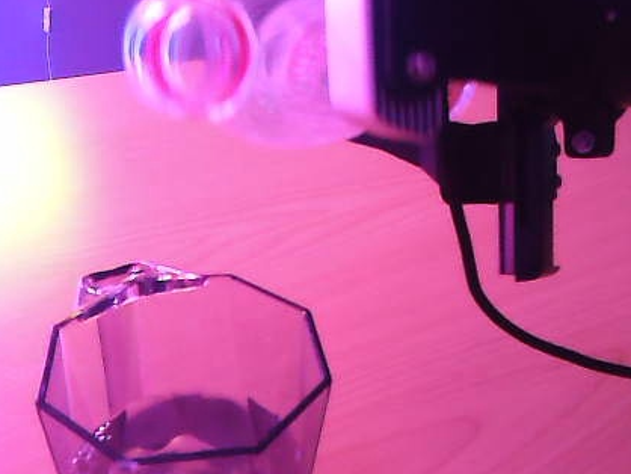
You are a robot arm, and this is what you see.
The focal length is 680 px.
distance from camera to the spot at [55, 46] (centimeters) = 183
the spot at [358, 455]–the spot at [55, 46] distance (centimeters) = 181
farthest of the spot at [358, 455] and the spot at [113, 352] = spot at [358, 455]
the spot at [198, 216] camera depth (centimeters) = 47
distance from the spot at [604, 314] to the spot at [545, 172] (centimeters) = 18
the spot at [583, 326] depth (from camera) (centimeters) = 39
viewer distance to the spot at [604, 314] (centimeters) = 40
